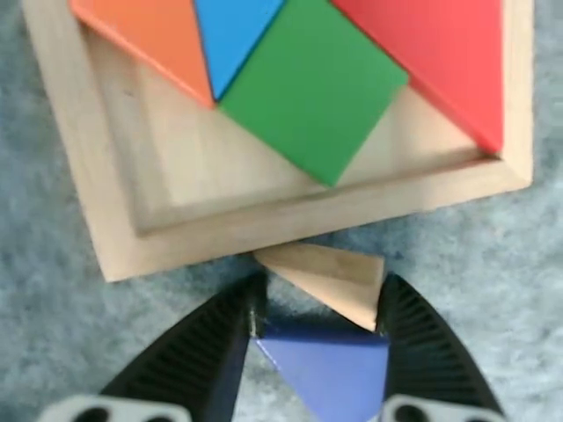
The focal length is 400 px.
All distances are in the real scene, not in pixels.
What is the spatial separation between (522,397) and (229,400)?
0.117 m

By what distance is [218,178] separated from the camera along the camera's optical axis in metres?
0.102

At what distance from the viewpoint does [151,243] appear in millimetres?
98

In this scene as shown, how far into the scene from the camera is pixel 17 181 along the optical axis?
96 mm

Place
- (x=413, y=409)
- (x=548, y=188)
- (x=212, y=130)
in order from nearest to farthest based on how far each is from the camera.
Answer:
(x=413, y=409), (x=212, y=130), (x=548, y=188)

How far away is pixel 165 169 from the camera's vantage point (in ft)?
0.328

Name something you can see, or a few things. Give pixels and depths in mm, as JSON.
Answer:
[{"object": "blue triangle", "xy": [327, 364], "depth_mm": 120}]

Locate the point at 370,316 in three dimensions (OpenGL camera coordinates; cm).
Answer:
(2.3, -3.0, -11.4)

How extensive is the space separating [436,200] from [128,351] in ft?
0.317

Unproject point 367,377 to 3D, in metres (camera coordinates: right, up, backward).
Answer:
(0.023, -0.051, -0.122)

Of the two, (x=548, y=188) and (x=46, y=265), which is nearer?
(x=46, y=265)

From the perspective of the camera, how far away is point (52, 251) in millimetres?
102

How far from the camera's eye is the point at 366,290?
0.367 feet

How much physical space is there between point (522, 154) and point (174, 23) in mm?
97

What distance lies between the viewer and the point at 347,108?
0.097m

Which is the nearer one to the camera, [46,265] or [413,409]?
[413,409]

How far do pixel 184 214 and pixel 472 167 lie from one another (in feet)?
0.260

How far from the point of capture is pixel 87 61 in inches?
3.46
